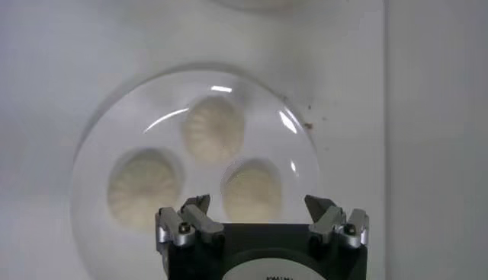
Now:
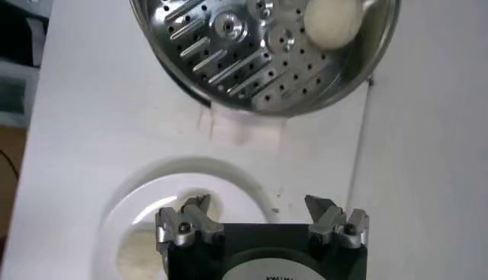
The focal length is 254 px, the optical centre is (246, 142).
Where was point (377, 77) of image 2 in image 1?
out of view
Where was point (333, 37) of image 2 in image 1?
out of view
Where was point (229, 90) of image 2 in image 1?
out of view
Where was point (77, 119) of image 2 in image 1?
[32, 10]
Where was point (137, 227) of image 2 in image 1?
[135, 154]
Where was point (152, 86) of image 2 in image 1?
out of view
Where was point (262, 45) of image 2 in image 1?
out of view
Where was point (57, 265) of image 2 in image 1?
[16, 222]
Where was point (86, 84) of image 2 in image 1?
out of view
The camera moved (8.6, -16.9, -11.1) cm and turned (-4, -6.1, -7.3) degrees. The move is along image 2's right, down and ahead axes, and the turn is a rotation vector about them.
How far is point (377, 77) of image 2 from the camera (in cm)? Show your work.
Same point in image 1: out of view, so can't triangulate
Depth ≈ 52.7 cm
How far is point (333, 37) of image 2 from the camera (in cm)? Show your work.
Same point in image 1: out of view, so can't triangulate
Depth ≈ 31.4 cm
